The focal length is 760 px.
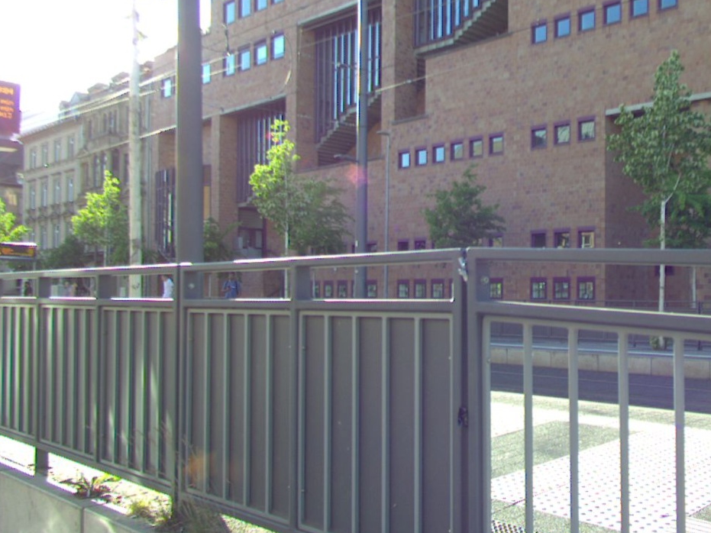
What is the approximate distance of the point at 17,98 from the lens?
390 inches

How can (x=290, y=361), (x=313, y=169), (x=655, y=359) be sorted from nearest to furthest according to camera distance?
(x=655, y=359) → (x=290, y=361) → (x=313, y=169)

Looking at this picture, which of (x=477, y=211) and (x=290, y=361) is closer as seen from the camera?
(x=290, y=361)

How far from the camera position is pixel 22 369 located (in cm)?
425

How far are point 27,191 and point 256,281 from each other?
3835 centimetres

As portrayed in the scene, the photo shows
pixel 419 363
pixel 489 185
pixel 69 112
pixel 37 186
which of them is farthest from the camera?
pixel 37 186

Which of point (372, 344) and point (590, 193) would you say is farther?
point (590, 193)

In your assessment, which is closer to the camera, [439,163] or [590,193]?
[590,193]

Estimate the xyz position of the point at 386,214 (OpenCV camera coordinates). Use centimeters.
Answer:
(155, -231, 3526)

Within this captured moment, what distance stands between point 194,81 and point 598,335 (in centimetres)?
1397

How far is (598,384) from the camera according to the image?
11.0 m

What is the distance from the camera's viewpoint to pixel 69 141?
234 feet

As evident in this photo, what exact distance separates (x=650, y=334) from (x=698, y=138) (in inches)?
154

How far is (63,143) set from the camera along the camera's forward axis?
71781mm

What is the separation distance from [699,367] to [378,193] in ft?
95.8

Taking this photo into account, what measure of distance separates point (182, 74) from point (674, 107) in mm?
12275

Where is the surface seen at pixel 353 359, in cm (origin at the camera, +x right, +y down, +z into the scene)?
(1, 194, 1660)

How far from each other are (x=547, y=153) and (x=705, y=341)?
18.5 metres

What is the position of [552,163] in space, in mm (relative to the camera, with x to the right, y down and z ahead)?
(8306, -4225, 31234)

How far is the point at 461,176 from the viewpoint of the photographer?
116 ft

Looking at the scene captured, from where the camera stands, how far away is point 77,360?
363 cm

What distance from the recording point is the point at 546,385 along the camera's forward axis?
11.1 metres

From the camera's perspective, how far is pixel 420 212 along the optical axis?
37379 millimetres
